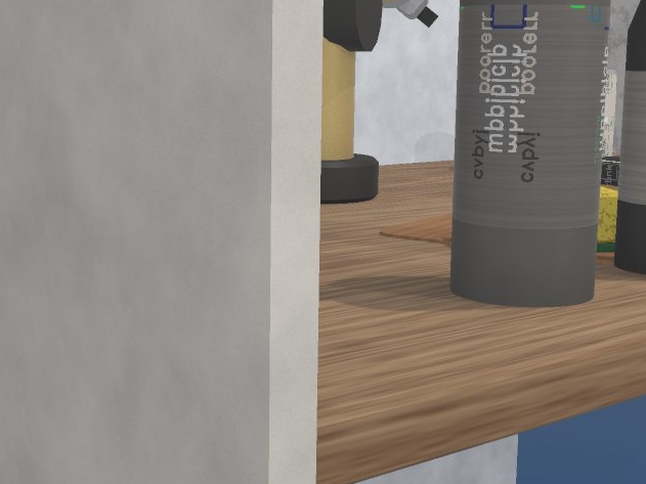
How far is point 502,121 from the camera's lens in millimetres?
560

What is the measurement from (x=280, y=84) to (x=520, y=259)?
255 mm

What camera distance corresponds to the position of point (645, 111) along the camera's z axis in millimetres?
638

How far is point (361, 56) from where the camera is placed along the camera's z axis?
1.362 m

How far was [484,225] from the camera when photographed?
57.3 cm

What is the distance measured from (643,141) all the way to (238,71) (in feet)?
1.155

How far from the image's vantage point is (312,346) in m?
0.369

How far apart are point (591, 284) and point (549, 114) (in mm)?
96

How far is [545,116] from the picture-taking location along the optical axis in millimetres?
555

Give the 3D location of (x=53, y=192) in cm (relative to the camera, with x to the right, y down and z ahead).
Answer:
(-11.2, -2.0, 46.4)

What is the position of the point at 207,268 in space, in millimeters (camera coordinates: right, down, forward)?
(-39, 9, 381)

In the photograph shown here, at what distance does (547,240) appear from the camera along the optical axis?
56.5 cm

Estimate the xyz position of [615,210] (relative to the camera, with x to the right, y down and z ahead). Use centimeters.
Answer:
(18.5, -2.0, 71.5)

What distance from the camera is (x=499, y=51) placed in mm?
556

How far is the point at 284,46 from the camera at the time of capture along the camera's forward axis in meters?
0.345
